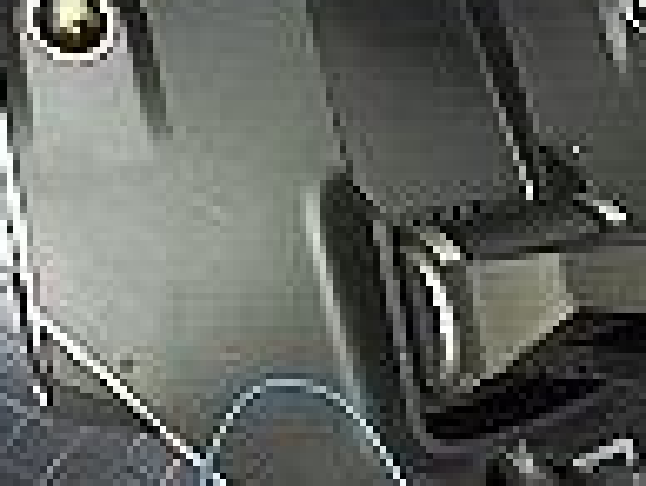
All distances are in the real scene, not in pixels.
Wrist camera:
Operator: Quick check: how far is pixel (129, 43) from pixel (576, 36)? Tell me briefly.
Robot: My estimate is 0.408 meters.
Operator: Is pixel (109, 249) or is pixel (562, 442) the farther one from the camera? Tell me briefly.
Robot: pixel (562, 442)
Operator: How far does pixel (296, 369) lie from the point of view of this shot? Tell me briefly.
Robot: Around 0.431 meters.
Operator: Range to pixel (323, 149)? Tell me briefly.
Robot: 0.466 meters, roughly.
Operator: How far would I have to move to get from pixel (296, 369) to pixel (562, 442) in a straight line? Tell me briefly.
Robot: It comes to 0.244 meters.
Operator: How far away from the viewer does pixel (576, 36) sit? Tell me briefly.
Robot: The depth is 0.563 meters.
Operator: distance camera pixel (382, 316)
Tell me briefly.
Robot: It's about 0.422 meters away.
